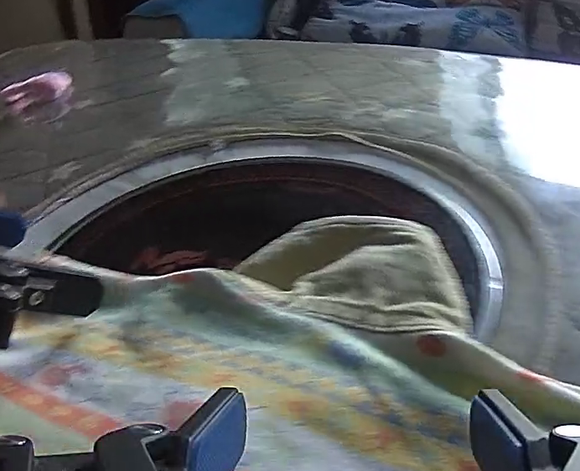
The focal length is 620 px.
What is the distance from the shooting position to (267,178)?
1.205ft

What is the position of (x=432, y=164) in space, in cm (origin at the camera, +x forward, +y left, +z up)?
(35.4, -8.2, 4.1)

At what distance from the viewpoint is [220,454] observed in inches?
4.42

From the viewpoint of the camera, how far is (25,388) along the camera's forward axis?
0.217 m

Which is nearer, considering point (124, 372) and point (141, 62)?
point (124, 372)

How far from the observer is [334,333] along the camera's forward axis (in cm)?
22.0

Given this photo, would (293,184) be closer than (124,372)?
No

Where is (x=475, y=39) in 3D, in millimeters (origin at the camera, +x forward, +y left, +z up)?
(1474, -461, 499)

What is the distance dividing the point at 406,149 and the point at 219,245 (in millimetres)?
133

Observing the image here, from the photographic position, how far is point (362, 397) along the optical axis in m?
0.190

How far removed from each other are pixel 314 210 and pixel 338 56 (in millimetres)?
257

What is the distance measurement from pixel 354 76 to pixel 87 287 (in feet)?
1.063

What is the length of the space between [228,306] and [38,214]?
0.189 meters

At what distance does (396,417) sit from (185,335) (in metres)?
0.089

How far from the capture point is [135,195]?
0.375 m

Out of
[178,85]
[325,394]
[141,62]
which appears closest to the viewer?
[325,394]

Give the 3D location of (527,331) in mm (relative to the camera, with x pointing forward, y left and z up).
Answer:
(228, -92, -37)

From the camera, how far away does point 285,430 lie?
18.3cm

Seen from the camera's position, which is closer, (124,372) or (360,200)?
(124,372)

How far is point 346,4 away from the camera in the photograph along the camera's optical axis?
165.2cm

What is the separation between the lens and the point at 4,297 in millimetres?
175

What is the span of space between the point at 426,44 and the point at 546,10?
1.185 ft

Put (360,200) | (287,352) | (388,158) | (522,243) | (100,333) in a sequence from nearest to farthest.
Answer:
(287,352)
(100,333)
(522,243)
(360,200)
(388,158)
